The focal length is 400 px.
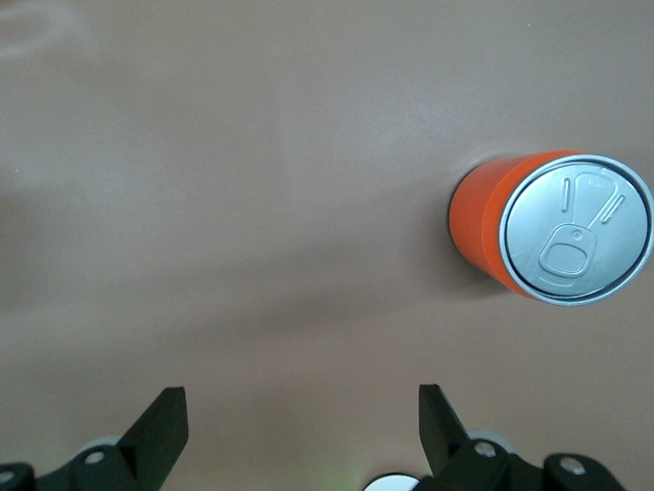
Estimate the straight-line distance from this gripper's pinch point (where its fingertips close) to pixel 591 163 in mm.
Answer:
407

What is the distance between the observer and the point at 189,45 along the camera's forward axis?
2.001ft

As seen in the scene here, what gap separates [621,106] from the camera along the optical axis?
58.0 cm

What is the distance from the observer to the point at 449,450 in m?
0.115

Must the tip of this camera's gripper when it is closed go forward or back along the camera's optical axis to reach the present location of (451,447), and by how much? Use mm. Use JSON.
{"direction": "back", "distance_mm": 50}

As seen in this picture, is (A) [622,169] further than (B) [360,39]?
No

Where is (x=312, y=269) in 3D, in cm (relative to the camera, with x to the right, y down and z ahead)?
(-2.9, 3.7, 66.0)

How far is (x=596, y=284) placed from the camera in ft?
1.413

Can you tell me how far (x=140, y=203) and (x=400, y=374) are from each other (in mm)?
530

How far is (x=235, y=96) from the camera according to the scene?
2.030ft

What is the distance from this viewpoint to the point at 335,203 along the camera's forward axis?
0.637 m

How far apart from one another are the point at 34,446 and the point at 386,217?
2.661 feet

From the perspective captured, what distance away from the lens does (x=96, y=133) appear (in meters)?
0.646

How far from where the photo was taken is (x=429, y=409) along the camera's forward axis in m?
0.142

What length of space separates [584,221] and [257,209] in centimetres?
45.5

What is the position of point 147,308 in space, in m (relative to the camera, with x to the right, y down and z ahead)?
(-0.321, 0.108, 0.695)

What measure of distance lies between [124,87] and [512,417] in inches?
33.57

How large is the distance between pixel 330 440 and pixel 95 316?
1.574ft

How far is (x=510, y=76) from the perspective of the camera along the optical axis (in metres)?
0.584

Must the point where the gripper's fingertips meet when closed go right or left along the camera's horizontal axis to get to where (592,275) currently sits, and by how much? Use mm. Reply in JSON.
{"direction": "right", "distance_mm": 298}

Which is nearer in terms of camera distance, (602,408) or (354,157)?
(354,157)

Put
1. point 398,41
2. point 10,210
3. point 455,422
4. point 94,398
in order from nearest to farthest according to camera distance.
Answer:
point 455,422 < point 398,41 < point 10,210 < point 94,398

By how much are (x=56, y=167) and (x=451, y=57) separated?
663mm

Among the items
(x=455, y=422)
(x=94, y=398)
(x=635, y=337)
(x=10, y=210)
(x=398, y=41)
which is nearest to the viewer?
(x=455, y=422)

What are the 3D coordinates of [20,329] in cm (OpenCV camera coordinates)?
(-57.0, 15.3, 72.3)

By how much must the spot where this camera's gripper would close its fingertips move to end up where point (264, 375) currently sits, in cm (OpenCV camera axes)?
(-10.6, 16.9, 53.9)
